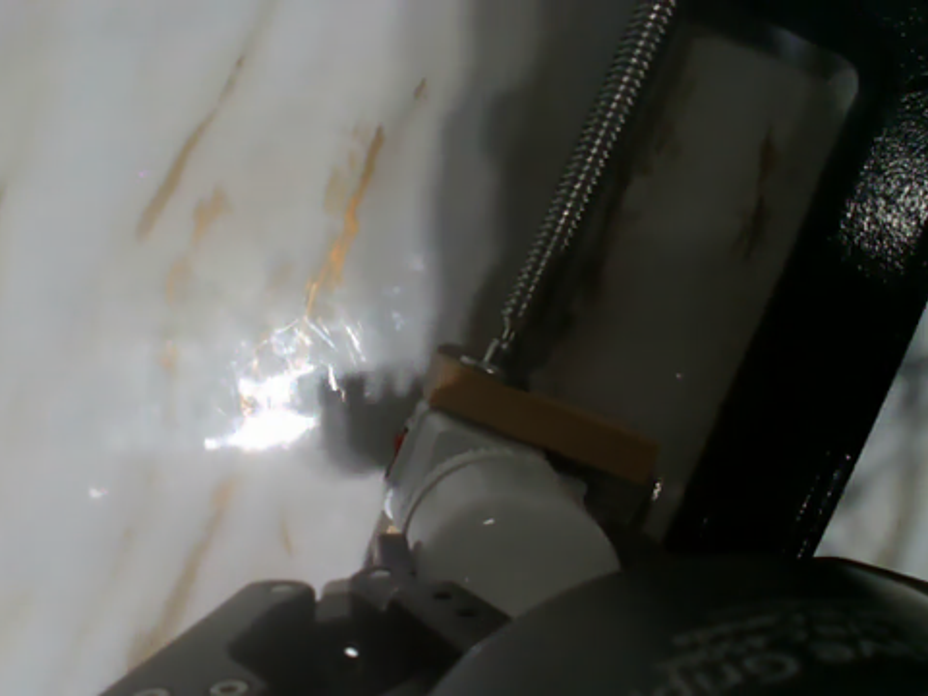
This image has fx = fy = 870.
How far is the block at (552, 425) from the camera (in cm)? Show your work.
Real size: about 7.4 cm
Opposite edges: (431, 379), (655, 465)
Size in pixels = sqrt((655 - 431)^2 + (465 - 379)^2) = 240 px
Depth = focal length * real size / size in pixels = 870 * 7.4 / 240 = 26.8 cm
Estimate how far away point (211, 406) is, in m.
0.309
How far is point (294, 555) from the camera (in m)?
0.313
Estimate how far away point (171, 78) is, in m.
0.300
